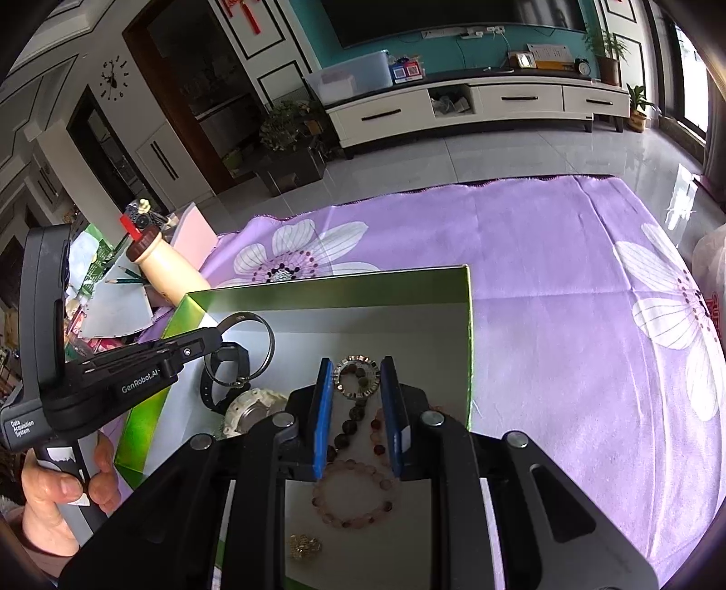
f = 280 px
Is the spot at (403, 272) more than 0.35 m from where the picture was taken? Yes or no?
no
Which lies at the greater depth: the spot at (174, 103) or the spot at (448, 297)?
the spot at (174, 103)
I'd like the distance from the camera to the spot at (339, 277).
0.190 m
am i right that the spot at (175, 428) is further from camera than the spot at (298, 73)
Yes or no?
no
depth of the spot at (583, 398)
0.140 m
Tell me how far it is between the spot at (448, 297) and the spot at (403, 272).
0.037 m
